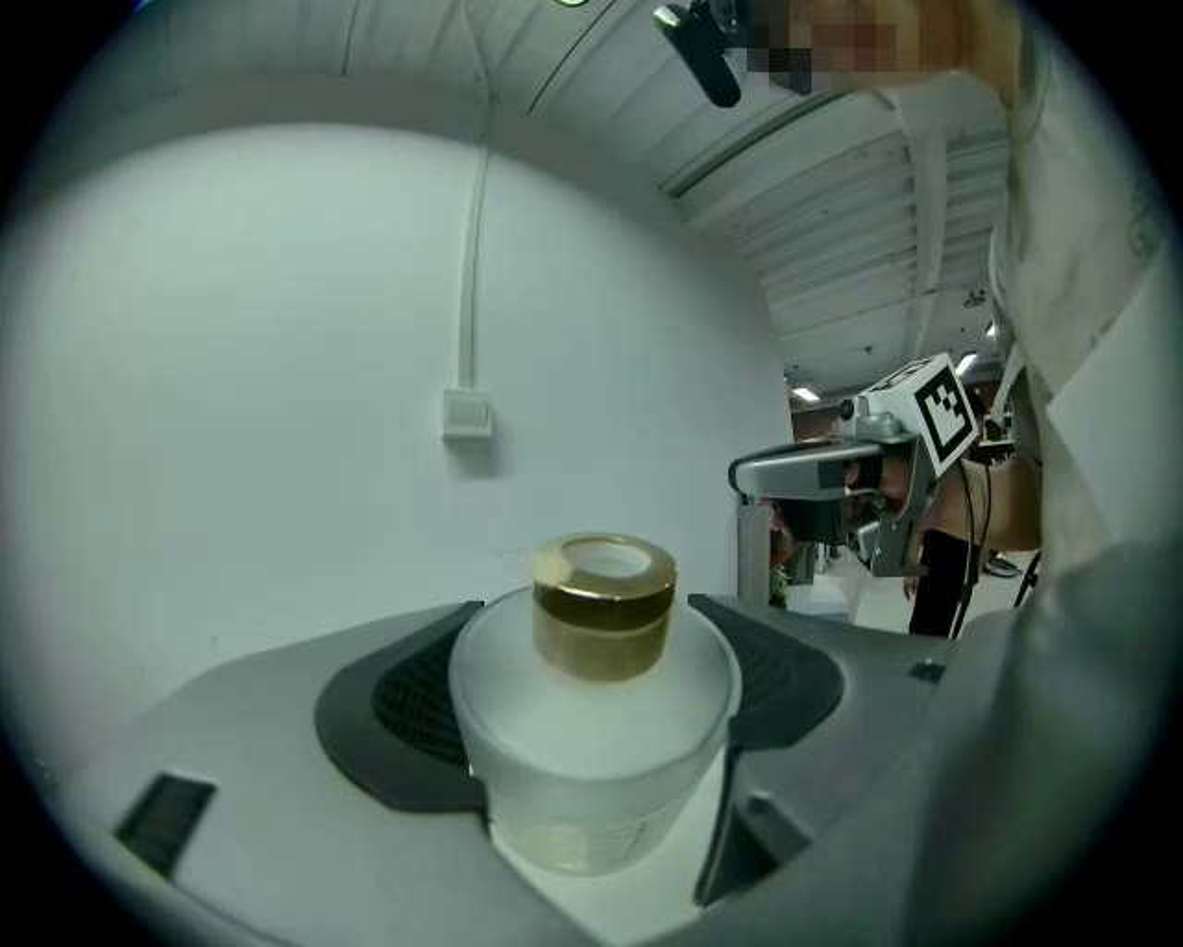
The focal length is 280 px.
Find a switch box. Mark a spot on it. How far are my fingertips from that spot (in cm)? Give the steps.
Where the fingertips would meet: at (611, 600), depth ≈ 11.0 cm
Switch box: at (466, 413), depth ≈ 43.7 cm
Forward = object depth − fingertip depth = 43.7 − 11.0 = 32.7 cm
Right of the fingertips ≈ -21.7 cm
Down from the fingertips ≈ -15.2 cm
Distance = √(forward² + right² + down²) = √(32.7² + (-21.7)² + (-15.2)²) = 42.1 cm
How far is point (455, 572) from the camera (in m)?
0.45
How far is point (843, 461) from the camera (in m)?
0.15
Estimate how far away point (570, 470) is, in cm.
59.6
